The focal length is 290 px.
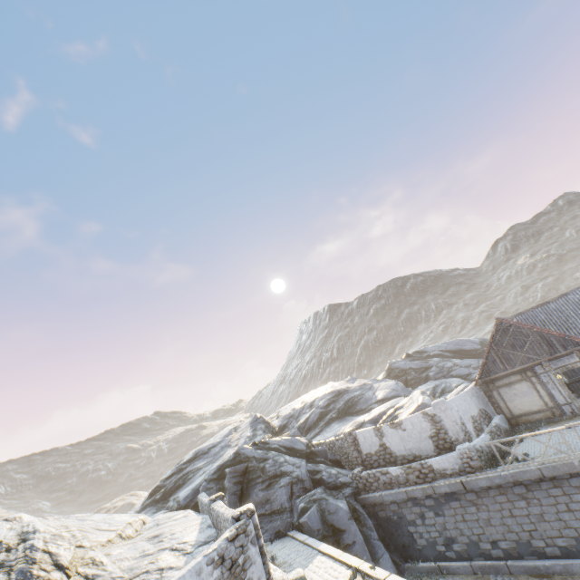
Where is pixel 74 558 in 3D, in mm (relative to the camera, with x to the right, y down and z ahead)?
(-8239, 10286, 11102)

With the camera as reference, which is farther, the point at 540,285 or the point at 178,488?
the point at 540,285

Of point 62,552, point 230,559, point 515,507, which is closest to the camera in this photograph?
point 230,559

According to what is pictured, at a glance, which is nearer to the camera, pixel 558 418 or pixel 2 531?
pixel 2 531

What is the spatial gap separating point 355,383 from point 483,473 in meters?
21.5

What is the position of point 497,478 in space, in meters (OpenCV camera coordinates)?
(8.92, 8.10, 12.44)

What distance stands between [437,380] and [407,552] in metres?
19.5

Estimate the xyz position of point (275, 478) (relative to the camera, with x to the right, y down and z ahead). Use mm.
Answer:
(-874, 10993, 16953)

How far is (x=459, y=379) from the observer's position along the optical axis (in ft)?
94.7

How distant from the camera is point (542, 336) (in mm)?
16297

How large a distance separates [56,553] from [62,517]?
10381 mm

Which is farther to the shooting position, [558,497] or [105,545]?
[105,545]

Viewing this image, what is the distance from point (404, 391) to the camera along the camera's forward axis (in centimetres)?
2927

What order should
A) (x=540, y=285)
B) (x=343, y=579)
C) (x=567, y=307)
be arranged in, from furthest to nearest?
(x=540, y=285) > (x=567, y=307) > (x=343, y=579)

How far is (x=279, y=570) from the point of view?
31.6ft

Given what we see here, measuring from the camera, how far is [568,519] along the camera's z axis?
11.0 metres

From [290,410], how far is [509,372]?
69.8 ft

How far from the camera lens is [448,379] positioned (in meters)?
29.8

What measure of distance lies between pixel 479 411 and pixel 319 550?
1164 centimetres

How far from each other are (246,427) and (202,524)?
12.3m

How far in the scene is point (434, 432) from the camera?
15297 millimetres

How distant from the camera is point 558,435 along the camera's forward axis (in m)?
13.9

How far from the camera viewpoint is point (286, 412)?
106ft
